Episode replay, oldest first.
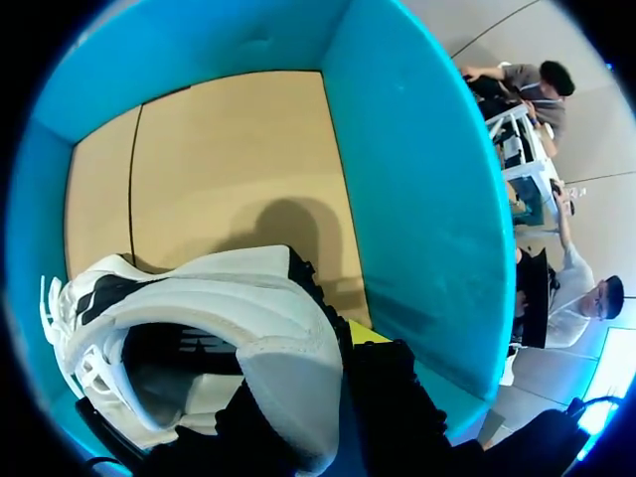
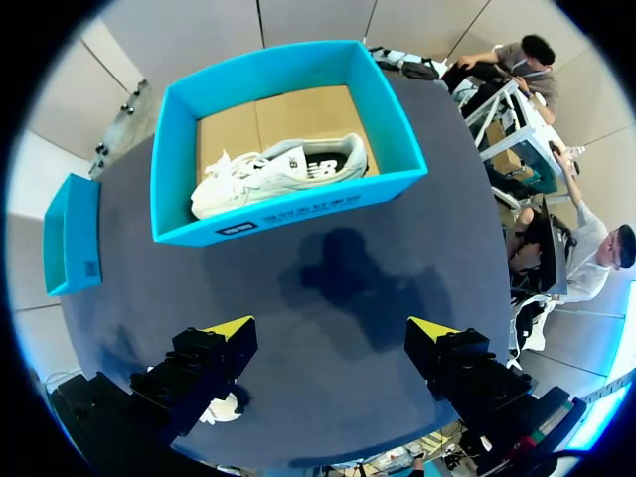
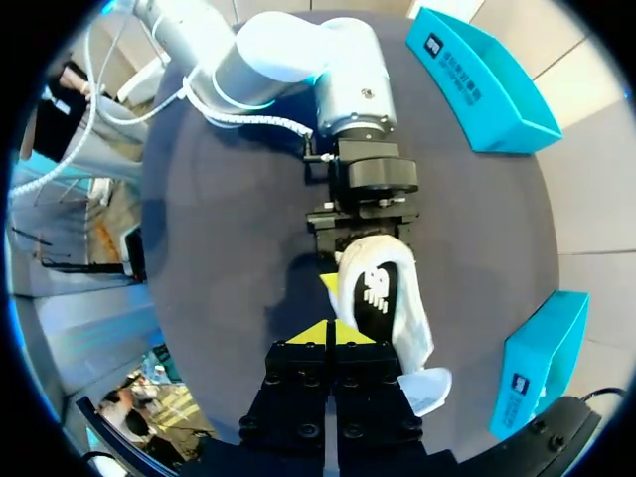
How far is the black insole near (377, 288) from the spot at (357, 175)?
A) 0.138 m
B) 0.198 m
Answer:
A
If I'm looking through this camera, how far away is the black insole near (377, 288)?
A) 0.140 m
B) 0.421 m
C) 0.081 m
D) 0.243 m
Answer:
D
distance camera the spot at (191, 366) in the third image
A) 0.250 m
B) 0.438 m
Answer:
A
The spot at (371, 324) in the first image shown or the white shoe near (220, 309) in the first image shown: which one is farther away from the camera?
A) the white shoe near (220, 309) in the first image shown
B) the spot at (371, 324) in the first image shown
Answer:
B
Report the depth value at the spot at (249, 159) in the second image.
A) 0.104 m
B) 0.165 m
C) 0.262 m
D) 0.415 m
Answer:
C
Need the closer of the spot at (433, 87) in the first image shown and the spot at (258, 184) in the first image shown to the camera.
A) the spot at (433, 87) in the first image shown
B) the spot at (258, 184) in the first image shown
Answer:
A
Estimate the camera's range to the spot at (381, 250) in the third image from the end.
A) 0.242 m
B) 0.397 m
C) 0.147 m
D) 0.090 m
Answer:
C
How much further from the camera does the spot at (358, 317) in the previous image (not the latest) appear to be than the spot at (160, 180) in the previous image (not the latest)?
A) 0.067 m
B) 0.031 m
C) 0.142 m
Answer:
C
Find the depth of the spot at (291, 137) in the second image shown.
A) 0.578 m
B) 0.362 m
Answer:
B
